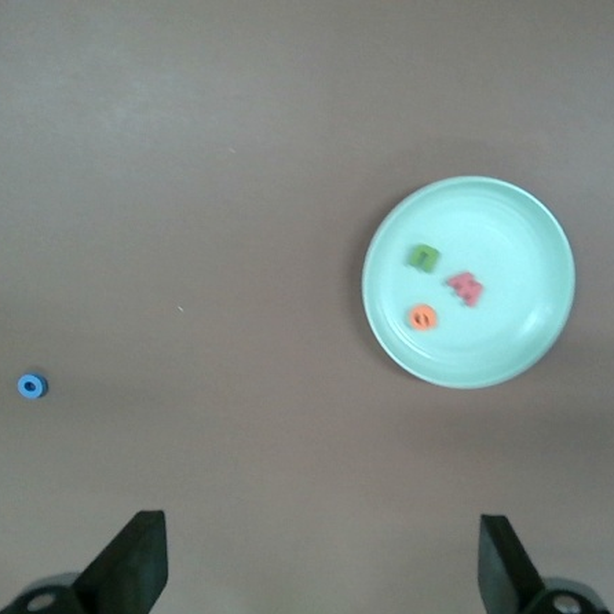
For the blue plate at pixel (467,271), the width is 0.197 m.
